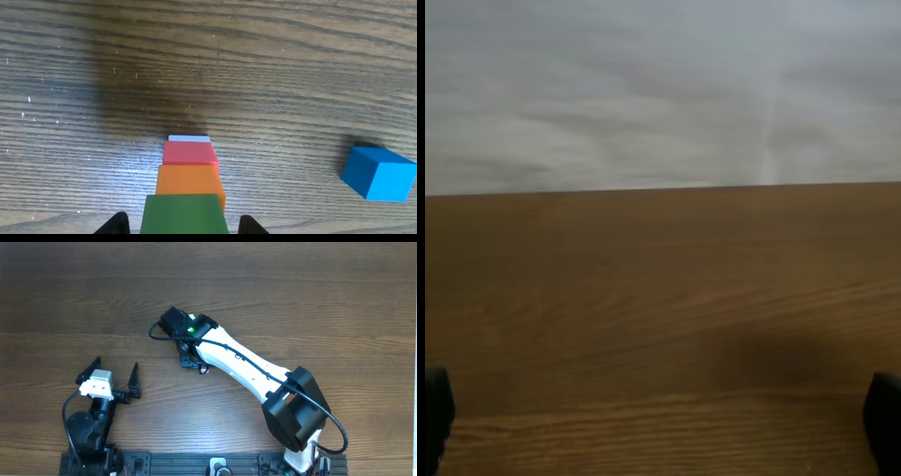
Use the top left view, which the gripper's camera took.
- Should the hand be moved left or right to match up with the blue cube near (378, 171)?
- Right
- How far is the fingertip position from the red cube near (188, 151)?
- 4.4 cm
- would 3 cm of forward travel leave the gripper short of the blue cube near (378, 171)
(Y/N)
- Y
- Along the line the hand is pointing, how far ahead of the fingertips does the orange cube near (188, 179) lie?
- 1.3 cm
